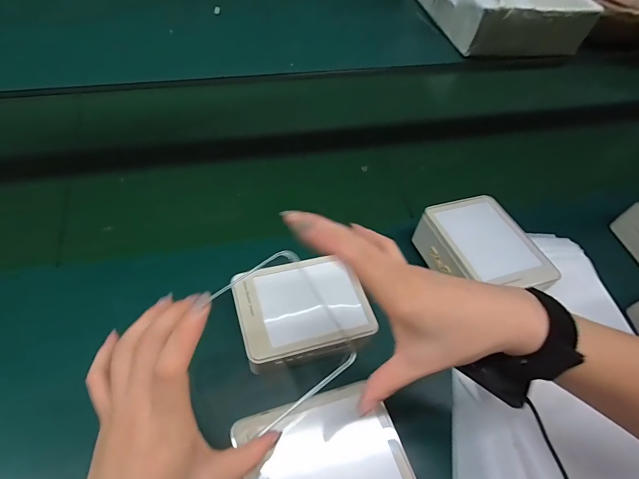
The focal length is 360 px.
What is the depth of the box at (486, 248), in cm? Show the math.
Opposite edges: (412, 241), (559, 272)
Real span ≈ 18.7 cm
Apparent span = √((559 - 412)² + (272 - 241)²) = 150 px
Depth = focal length · real span / apparent span = 360 · 18.7 / 150 = 44.9 cm
